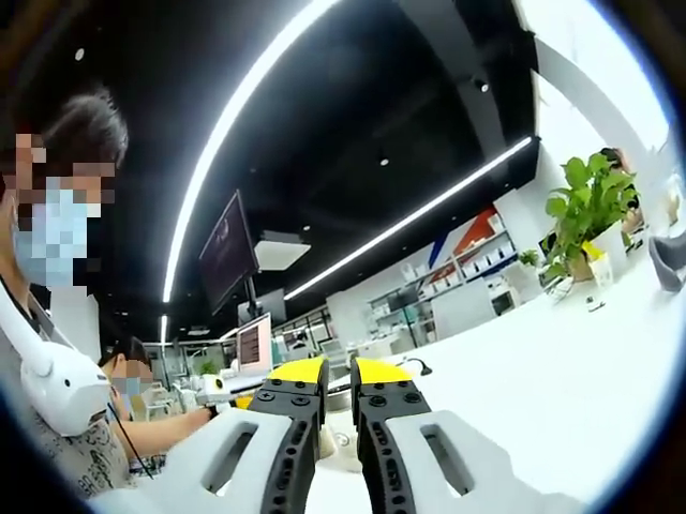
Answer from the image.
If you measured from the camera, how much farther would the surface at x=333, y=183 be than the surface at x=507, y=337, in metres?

2.58m

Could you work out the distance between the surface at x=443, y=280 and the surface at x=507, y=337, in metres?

4.91m

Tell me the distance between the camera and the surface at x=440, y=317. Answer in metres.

1.50m

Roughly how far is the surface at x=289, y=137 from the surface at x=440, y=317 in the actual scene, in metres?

2.28m

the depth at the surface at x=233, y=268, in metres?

0.86m

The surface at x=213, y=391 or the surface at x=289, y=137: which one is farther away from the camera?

the surface at x=289, y=137

